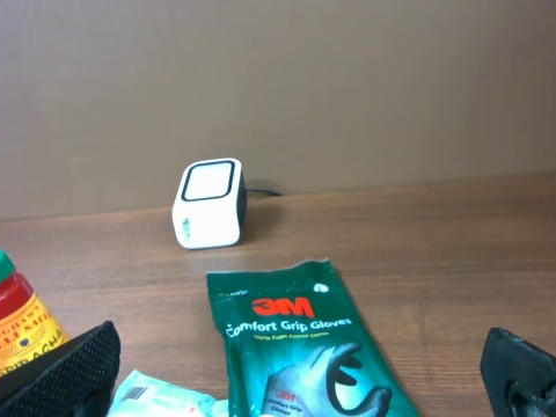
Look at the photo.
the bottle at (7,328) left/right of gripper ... Left.
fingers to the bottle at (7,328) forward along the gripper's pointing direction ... 10.9 centimetres.
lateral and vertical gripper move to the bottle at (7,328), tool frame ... Left: 18.7 centimetres, down: 9.7 centimetres.
